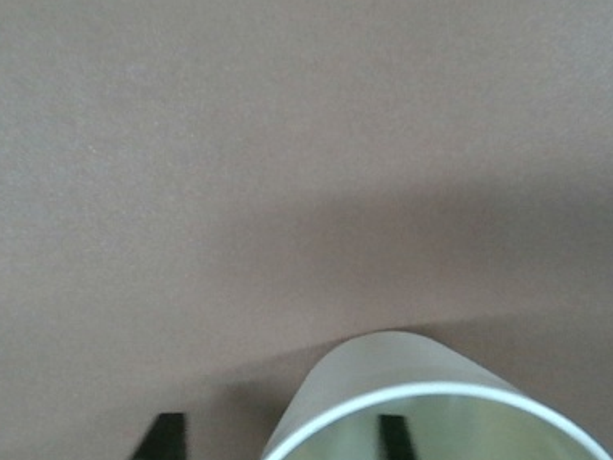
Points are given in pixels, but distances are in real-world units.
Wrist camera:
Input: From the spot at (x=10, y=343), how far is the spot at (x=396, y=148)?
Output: 13.0 centimeters.
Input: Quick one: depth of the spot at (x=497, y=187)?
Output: 18.2 centimeters.
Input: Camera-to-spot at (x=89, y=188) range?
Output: 18.5 centimeters.
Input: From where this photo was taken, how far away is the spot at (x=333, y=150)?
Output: 18.2 centimeters.
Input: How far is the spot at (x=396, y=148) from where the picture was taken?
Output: 18.2 centimeters.
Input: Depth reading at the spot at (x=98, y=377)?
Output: 18.9 centimeters.
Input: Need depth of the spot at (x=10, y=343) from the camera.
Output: 18.9 centimeters.
